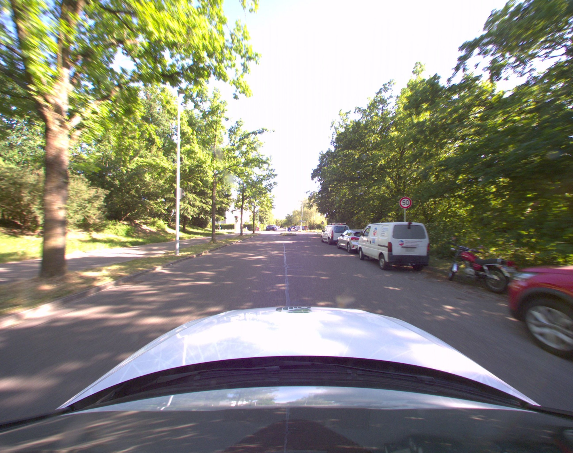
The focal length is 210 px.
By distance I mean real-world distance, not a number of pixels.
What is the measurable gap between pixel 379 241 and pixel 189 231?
3269 cm

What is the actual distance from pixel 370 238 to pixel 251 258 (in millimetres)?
5672

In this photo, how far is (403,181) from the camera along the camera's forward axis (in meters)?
14.9

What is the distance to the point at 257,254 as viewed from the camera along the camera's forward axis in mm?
12249

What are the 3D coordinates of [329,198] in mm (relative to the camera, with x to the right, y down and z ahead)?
(4420, -2944, 24052)

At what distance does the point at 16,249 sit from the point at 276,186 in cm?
2579

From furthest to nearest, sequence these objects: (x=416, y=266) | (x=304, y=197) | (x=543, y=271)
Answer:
(x=304, y=197), (x=416, y=266), (x=543, y=271)

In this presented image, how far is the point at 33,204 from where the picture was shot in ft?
36.6

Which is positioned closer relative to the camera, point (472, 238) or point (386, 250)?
point (386, 250)

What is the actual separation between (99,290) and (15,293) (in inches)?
52.9

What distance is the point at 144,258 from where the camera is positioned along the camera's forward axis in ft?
32.5

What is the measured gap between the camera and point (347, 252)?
43.5ft

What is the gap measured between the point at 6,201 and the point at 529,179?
847 inches

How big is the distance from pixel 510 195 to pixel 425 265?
415 centimetres

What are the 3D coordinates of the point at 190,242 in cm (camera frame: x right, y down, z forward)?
(-902, 159, 1933)

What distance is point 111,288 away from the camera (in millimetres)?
5649

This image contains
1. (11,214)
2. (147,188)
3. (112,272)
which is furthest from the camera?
(147,188)

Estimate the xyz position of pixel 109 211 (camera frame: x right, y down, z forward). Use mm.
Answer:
(-15391, -1180, 18210)

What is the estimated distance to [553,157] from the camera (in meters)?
4.97

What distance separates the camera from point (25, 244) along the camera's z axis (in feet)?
35.5

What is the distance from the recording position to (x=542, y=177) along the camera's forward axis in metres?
5.69

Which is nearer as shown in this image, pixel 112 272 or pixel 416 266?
pixel 112 272

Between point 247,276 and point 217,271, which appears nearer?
point 247,276
